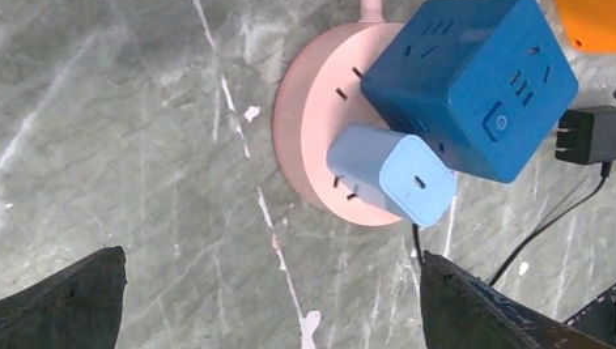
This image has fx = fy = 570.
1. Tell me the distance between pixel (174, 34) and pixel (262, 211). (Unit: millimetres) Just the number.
96
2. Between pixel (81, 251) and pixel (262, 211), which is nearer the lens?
pixel (81, 251)
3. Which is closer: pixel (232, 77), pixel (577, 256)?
pixel (232, 77)
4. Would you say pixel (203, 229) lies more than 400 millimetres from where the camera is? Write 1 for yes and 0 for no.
0
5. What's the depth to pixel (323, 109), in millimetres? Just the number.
259
